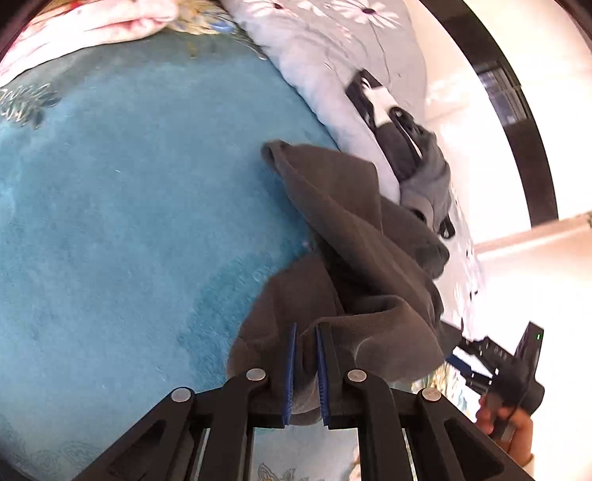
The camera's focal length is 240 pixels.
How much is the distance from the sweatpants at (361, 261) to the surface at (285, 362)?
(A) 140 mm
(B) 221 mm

A

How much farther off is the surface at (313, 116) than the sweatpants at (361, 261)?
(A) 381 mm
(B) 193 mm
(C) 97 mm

B

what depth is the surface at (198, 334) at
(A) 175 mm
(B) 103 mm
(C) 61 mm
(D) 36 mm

A

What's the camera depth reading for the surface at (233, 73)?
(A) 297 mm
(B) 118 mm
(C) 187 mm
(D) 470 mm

A

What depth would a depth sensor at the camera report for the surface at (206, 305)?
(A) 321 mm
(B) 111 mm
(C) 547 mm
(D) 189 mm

D

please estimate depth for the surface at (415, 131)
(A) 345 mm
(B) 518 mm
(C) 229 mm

B

